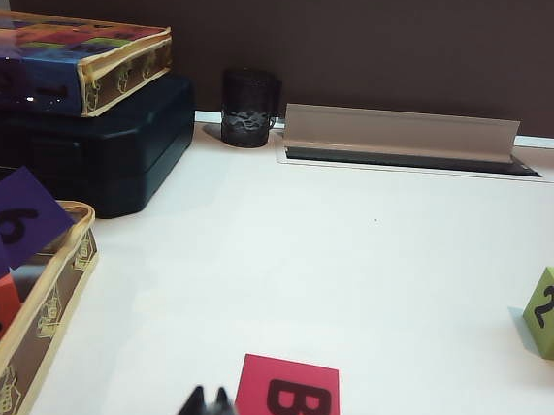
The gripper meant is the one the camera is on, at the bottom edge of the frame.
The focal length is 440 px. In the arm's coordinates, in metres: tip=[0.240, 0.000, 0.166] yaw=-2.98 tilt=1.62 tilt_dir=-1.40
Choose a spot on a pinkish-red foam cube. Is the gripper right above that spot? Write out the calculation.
Pinkish-red foam cube: at (289, 406)
Going straight down, the gripper lands: below the image
Gap right in the image ≈ 0.030 m
Gap up in the image ≈ 0.083 m
Image right, in the arm's axes = (cos(yaw), sin(yaw)) = (cos(-2.98), sin(-2.98)) = (-0.987, -0.161)
Image up, in the arm's axes = (-sin(yaw), cos(yaw)) = (0.161, -0.987)
Move = gap right × image right + gap up × image up = 0.030 × (-0.987, -0.161) + 0.083 × (0.161, -0.987) = (-0.016, -0.087) m
New position = tip + move = (0.240, 0.000) + (-0.016, -0.087) = (0.224, -0.087) m
Length of the move = √((-0.016)² + (-0.087)²) = 0.088 m
Lined up (within 0.02 m)? 0.088 ≥ 0.02, so no
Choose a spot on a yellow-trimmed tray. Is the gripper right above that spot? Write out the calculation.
Yellow-trimmed tray: at (25, 329)
Going straight down, the gripper lands: below the image
Gap right in the image ≈ -0.117 m
Gap up in the image ≈ 0.128 m
Image right, in the arm's axes = (cos(yaw), sin(yaw)) = (cos(-2.98), sin(-2.98)) = (-0.987, -0.161)
Image up, in the arm's axes = (-sin(yaw), cos(yaw)) = (0.161, -0.987)
Move = gap right × image right + gap up × image up = -0.117 × (-0.987, -0.161) + 0.128 × (0.161, -0.987) = (0.136, -0.107) m
New position = tip + move = (0.240, 0.000) + (0.136, -0.107) = (0.376, -0.107) m
Length of the move = √(0.136² + (-0.107)²) = 0.173 m
Lined up (within 0.02 m)? 0.173 ≥ 0.02, so no
